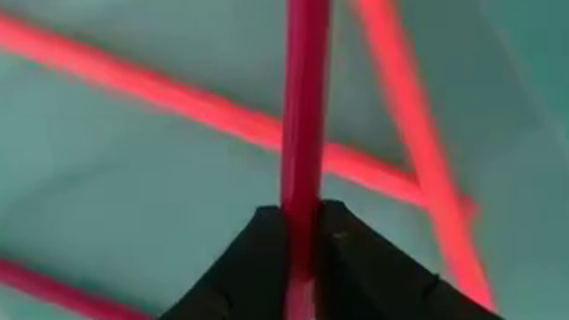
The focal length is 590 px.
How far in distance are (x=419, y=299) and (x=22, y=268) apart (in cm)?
14.9

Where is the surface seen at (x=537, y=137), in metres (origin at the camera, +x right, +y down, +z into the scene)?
(0.067, -0.006, 0.162)

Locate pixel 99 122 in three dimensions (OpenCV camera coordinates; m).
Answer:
(-0.053, -0.011, 0.164)

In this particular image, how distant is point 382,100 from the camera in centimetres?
16.0

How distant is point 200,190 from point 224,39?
0.044m

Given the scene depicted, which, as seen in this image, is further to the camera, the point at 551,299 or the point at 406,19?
the point at 551,299

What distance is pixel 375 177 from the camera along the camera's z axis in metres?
0.165

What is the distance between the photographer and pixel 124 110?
162mm

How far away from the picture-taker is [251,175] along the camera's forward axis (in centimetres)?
16.8

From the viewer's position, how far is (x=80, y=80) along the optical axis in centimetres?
16.0

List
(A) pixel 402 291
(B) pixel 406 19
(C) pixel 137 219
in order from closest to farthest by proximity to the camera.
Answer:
1. (A) pixel 402 291
2. (B) pixel 406 19
3. (C) pixel 137 219

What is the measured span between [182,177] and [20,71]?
5.5 cm

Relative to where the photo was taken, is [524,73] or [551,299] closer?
[524,73]

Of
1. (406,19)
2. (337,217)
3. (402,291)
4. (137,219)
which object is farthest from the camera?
(137,219)

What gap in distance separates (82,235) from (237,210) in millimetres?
49

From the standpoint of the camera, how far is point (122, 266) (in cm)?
17.9

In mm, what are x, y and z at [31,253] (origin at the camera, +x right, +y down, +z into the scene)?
(-79, 29, 179)

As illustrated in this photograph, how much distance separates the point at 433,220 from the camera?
0.169 m

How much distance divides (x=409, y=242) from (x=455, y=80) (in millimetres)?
48

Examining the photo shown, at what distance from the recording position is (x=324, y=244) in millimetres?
89

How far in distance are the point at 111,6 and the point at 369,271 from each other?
0.110m

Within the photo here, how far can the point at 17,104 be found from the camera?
0.162 m
